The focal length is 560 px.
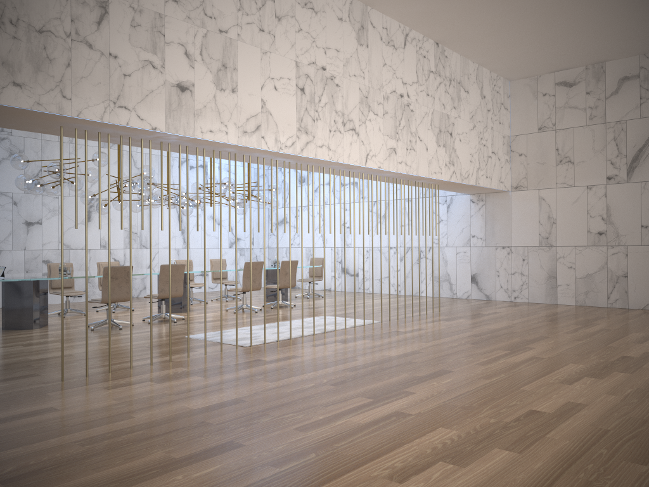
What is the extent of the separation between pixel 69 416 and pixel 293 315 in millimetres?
6351

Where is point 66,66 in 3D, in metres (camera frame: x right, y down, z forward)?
(-2.38, -1.63, 5.18)

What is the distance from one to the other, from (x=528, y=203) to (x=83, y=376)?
1001cm

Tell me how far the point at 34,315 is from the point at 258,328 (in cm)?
358

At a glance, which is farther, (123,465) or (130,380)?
(130,380)

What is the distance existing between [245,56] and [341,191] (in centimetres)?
933

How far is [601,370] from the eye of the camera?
5692 mm

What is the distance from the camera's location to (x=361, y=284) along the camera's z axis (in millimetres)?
15542

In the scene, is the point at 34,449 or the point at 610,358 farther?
the point at 610,358

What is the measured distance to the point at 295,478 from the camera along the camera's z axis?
3.09 meters

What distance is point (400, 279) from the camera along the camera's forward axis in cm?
1469

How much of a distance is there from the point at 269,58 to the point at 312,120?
1036mm

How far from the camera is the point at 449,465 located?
3255 mm

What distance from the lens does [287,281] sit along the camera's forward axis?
1176cm

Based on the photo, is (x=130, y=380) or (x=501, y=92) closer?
(x=130, y=380)

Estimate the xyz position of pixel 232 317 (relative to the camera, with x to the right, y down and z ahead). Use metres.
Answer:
(-1.67, 1.35, 10.24)

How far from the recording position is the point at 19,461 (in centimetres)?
336

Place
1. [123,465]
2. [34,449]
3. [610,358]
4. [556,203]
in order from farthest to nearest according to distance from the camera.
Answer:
[556,203], [610,358], [34,449], [123,465]

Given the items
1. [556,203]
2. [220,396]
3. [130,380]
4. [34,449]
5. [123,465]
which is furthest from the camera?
[556,203]

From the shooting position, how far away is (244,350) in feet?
22.7

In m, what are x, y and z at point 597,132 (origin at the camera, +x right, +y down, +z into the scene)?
(5.61, -2.27, 11.54)

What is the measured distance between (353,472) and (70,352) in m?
4.99

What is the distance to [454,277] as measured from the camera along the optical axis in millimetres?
13679
